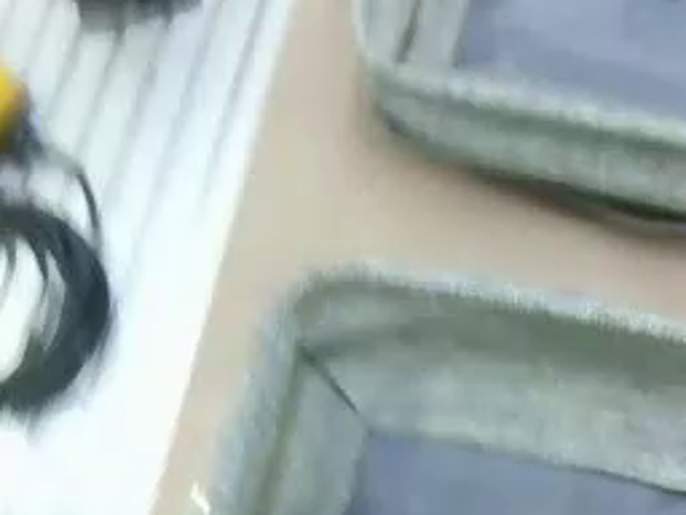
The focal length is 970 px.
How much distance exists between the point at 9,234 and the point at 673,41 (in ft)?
1.31

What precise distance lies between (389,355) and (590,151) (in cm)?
11.2

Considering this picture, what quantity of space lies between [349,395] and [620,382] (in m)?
0.11

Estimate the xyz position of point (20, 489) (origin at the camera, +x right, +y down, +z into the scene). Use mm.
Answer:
(-191, 136, 543)

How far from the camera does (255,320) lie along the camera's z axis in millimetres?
416

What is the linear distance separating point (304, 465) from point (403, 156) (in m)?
0.14

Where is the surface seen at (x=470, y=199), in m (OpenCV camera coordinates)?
(0.055, -0.025, 0.420)

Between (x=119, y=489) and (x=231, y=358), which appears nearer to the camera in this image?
(x=231, y=358)

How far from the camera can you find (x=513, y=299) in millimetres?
320

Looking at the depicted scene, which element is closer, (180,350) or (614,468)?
(614,468)

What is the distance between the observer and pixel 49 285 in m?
0.57

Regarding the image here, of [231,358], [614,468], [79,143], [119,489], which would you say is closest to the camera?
[614,468]

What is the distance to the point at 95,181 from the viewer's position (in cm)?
60.2

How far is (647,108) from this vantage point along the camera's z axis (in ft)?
1.38

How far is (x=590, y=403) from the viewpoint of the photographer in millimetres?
377

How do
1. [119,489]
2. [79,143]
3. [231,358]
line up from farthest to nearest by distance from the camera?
1. [79,143]
2. [119,489]
3. [231,358]

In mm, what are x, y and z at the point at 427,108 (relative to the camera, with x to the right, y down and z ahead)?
(32, -56, 366)

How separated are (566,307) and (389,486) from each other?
11.5 centimetres

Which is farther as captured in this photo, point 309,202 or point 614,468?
point 309,202

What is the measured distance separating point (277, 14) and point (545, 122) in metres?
0.32

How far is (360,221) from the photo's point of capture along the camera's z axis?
1.387 feet

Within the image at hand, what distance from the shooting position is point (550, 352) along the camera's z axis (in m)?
0.37

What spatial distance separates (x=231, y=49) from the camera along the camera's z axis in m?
0.62
